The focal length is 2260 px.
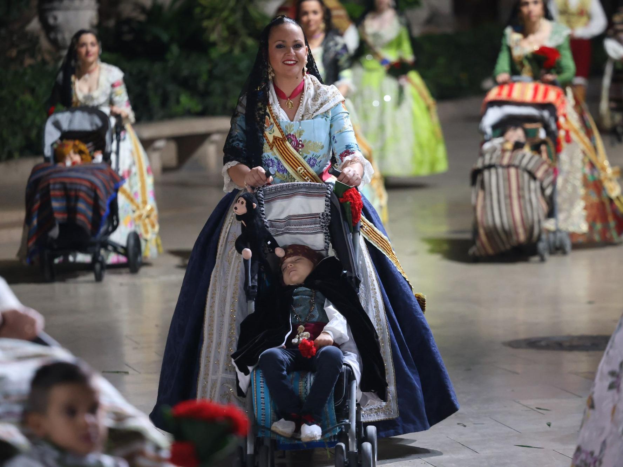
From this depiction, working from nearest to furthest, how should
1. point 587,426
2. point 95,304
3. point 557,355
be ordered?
point 587,426
point 557,355
point 95,304

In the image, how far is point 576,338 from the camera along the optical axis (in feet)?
43.3

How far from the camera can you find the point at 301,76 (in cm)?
949

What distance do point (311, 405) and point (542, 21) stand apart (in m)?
10.1

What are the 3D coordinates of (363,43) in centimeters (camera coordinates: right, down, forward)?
(52, -191, 2274)

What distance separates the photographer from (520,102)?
1736 centimetres

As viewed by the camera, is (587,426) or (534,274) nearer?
(587,426)

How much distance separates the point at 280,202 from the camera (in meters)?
9.03

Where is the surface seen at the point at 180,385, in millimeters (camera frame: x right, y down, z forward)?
(-551, 642, 9498)

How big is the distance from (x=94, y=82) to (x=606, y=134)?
1988 cm

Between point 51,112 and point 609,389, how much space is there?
10170mm

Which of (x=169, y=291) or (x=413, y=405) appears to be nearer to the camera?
(x=413, y=405)

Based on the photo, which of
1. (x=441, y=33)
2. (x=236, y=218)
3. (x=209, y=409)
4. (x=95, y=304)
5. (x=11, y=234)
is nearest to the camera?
(x=209, y=409)

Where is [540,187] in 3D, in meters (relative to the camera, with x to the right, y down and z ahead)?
(1.78, -0.36, 17.53)

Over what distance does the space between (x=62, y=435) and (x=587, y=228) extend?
46.6 feet

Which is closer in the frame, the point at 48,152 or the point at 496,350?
the point at 496,350

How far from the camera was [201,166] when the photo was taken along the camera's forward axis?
99.4ft

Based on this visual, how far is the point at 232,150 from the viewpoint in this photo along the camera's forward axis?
9.46 m

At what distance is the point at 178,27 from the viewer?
107 ft

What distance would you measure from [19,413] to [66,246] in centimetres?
1167

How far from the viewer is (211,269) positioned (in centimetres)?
950

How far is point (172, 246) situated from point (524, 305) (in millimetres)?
5361

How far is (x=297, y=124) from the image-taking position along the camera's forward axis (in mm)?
9345
